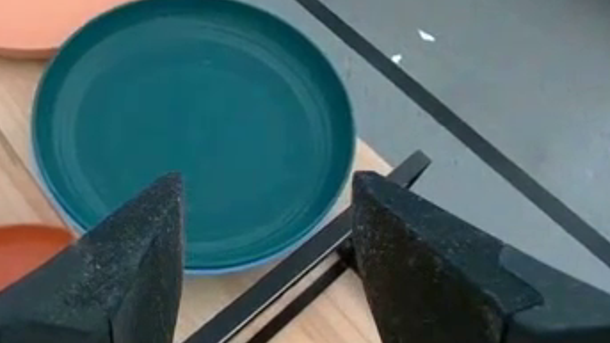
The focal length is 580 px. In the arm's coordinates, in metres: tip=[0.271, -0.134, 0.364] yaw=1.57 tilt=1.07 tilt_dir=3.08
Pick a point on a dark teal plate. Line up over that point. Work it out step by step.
Dark teal plate: at (191, 118)
Where the gripper would land: below the image
Offset right in the image ≈ -0.011 m
Offset up in the image ≈ 0.170 m
Image right, in the arm's axes = (cos(yaw), sin(yaw)) = (cos(1.57), sin(1.57)) = (0.001, 1.000)
Image up, in the arm's axes = (-sin(yaw), cos(yaw)) = (-1.000, 0.001)
Move = offset right × image right + offset up × image up = -0.011 × (0.001, 1.000) + 0.170 × (-1.000, 0.001) = (-0.170, -0.011) m
Target = tip + move = (0.271, -0.134) + (-0.170, -0.011) = (0.101, -0.145) m
Length of the move = √((-0.170)² + (-0.011)²) = 0.170 m
Already lined up (within 0.02 m)? 0.170 ≥ 0.02, so no
